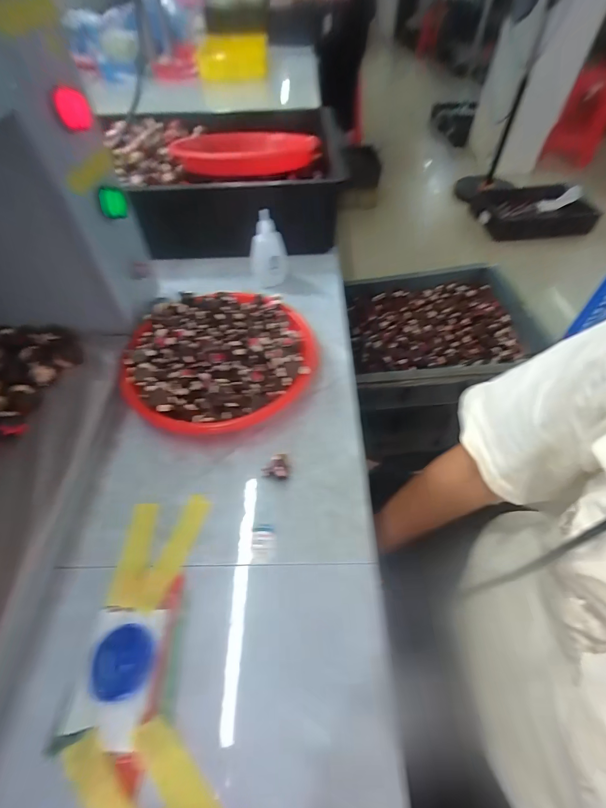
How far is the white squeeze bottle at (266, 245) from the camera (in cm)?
44.0
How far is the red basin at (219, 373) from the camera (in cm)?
35.5
